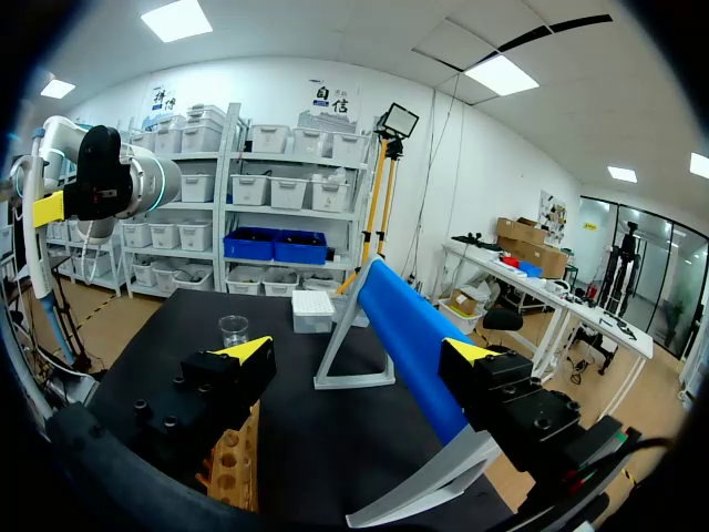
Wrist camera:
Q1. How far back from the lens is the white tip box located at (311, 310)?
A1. about 0.57 metres

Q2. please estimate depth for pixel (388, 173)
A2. about 2.32 metres

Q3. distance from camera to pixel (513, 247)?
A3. about 2.67 metres

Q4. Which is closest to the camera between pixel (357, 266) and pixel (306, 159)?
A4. pixel (306, 159)

